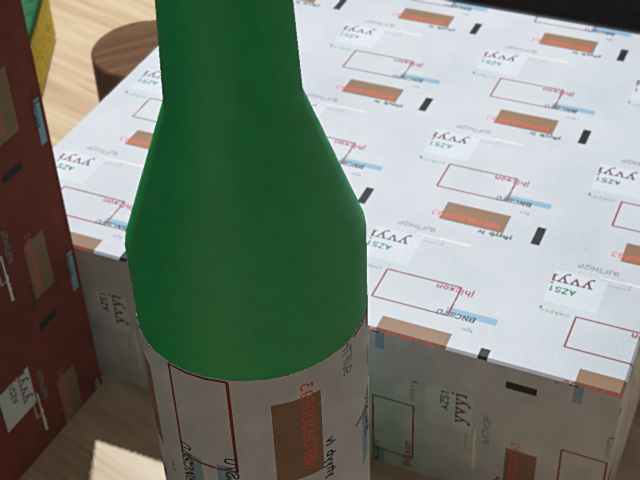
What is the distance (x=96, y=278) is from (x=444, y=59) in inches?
6.95

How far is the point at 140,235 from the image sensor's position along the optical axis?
0.936ft

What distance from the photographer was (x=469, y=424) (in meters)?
0.388

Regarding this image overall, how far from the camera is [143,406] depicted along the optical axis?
1.452ft

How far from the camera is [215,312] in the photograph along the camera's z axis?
0.912 feet

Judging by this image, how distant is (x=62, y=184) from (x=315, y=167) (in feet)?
0.629

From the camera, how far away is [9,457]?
0.408 metres

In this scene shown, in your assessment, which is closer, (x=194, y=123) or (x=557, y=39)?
(x=194, y=123)

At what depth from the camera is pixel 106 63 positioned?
0.567 m

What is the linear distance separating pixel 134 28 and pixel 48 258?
0.732 ft

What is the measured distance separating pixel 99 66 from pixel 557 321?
27.9 cm

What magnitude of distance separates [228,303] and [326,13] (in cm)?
28.4

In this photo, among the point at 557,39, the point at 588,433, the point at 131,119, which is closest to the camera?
the point at 588,433

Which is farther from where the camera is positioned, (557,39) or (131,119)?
(557,39)

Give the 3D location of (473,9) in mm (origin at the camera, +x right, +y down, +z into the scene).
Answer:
(68, -102, 534)

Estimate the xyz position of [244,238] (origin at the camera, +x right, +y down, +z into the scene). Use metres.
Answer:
(-0.017, 0.000, 0.271)

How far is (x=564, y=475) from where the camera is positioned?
0.384 metres

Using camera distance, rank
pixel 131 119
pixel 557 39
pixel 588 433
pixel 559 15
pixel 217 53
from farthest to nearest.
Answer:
pixel 559 15, pixel 557 39, pixel 131 119, pixel 588 433, pixel 217 53

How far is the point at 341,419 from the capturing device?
31.5 cm

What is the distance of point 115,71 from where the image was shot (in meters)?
0.561

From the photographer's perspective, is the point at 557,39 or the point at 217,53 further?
the point at 557,39

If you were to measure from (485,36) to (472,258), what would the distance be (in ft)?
0.482

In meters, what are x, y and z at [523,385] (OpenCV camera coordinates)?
(0.062, 0.044, 0.367)
